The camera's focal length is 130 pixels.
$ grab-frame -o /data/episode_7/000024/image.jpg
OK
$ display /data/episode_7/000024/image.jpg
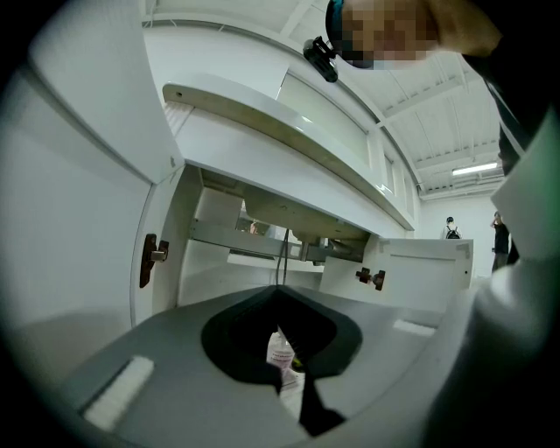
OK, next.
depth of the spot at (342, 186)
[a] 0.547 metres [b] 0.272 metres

[b]

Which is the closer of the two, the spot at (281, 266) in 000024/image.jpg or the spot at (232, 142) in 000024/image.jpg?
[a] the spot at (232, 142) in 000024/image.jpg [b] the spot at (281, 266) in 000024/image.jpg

[a]

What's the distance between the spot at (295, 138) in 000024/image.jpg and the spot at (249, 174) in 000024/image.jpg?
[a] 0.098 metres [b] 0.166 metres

[a]

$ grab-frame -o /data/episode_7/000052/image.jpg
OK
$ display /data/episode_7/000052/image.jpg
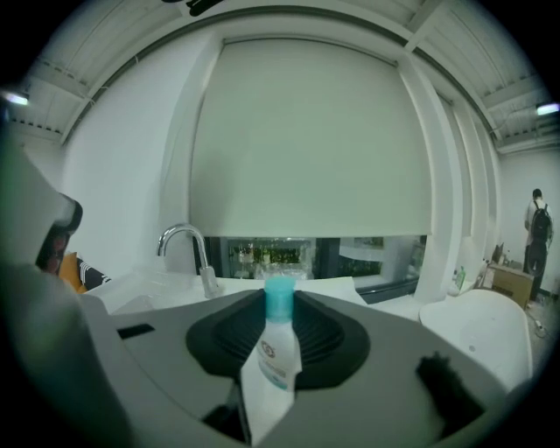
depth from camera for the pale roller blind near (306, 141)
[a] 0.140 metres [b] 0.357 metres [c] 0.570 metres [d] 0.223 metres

[c]

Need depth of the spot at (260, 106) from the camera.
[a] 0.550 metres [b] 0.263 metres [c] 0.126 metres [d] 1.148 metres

[a]

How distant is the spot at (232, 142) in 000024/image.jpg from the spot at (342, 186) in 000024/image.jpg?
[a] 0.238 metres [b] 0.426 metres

[a]

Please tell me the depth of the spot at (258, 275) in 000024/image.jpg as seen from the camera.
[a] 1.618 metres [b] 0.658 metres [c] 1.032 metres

[b]

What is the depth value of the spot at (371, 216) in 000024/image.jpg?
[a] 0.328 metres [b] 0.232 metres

[a]

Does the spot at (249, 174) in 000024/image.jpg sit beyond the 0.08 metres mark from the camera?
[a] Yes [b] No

[a]

